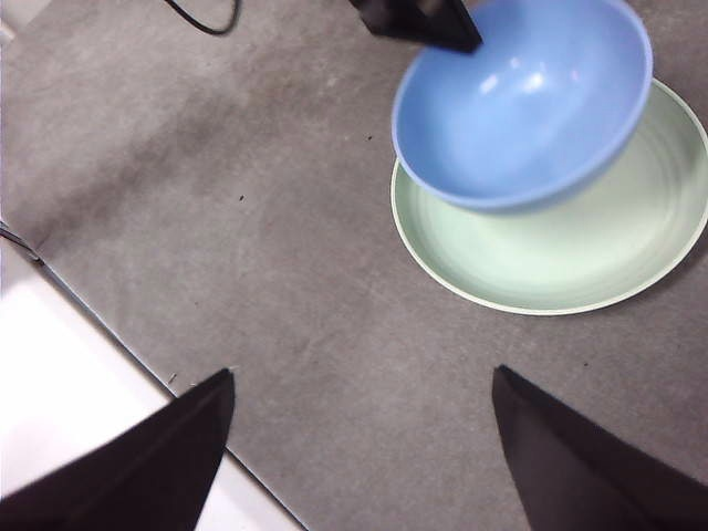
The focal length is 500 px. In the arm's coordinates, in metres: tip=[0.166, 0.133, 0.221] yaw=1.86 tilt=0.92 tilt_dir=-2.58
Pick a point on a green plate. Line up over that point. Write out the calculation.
Green plate: at (586, 253)
Where the gripper would land: (475, 474)
Offset right in the image ≈ 0.085 m
Offset up in the image ≈ 0.130 m
Image right, in the arm's axes = (cos(yaw), sin(yaw)) = (cos(1.86), sin(1.86)) = (-0.285, 0.958)
Image up, in the arm's axes = (-sin(yaw), cos(yaw)) = (-0.958, -0.285)
Move = offset right · image right + offset up · image up = 0.085 · (-0.285, 0.958) + 0.130 · (-0.958, -0.285) = (-0.149, 0.044) m
Goal = tip + move = (0.166, 0.133) + (-0.149, 0.044) = (0.017, 0.177) m
Length of the move = √((-0.149)² + 0.044²) = 0.155 m
Lined up to begin with (within 0.02 m)? 0.155 ≥ 0.02, so no
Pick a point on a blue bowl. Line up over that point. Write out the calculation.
Blue bowl: at (505, 126)
Where the gripper would land: (475, 474)
Offset right in the image ≈ 0.046 m
Offset up in the image ≈ 0.194 m
Image right, in the arm's axes = (cos(yaw), sin(yaw)) = (cos(1.86), sin(1.86)) = (-0.285, 0.958)
Image up, in the arm's axes = (-sin(yaw), cos(yaw)) = (-0.958, -0.285)
Move = offset right · image right + offset up · image up = 0.046 · (-0.285, 0.958) + 0.194 · (-0.958, -0.285) = (-0.199, -0.011) m
Goal = tip + move = (0.166, 0.133) + (-0.199, -0.011) = (-0.033, 0.122) m
Length of the move = √((-0.199)² + (-0.011)²) = 0.199 m
Lined up to begin with (within 0.02 m)? 0.199 ≥ 0.02, so no
